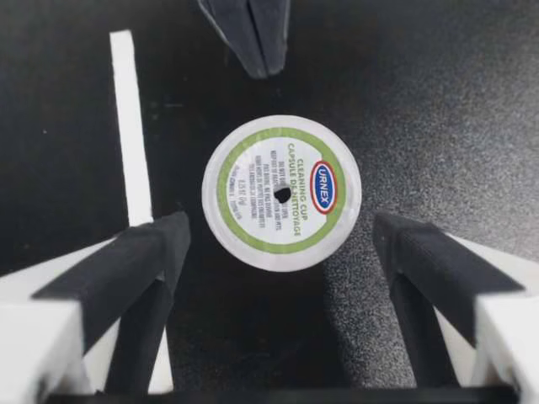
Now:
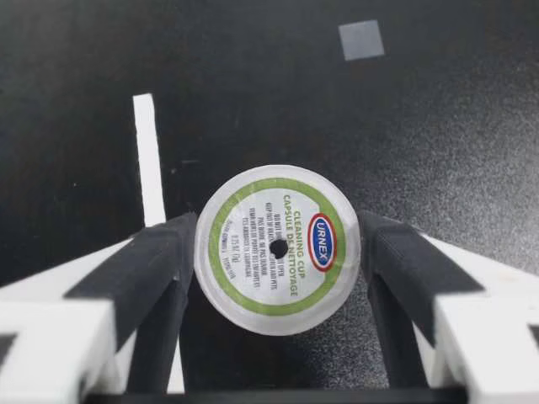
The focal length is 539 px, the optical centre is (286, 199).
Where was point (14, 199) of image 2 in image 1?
out of view
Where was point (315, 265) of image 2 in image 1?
[317, 208]
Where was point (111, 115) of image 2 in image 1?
[85, 55]
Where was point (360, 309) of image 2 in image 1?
[365, 270]
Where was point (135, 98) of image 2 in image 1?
[112, 35]
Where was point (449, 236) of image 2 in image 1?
[464, 189]
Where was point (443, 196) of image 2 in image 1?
[458, 144]
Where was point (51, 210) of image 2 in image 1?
[19, 161]
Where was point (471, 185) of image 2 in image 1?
[490, 132]
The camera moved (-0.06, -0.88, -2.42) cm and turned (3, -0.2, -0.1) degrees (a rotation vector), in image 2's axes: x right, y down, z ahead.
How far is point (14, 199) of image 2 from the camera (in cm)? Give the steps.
In image 1: out of view, so can't triangulate
Estimated depth ≈ 23.3 cm
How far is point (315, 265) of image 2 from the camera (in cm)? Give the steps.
In image 1: (317, 208)
Lens distortion: small
With the camera's turn undone = (317, 208) rotated by (-3, 0.2, 0.1) degrees = (319, 236)
Parallax in y = 236 - 265 = -29 px
Pixels from centre = 236 - 199 = 37 px
Depth = (focal length * move down - pixels from centre * move ahead) / parallax = (539 * (-0.88) - 37 * (-2.42)) / (-29) = (-474.32 - (-89.54)) / (-29) = -384.78 / (-29) = 13.3 cm
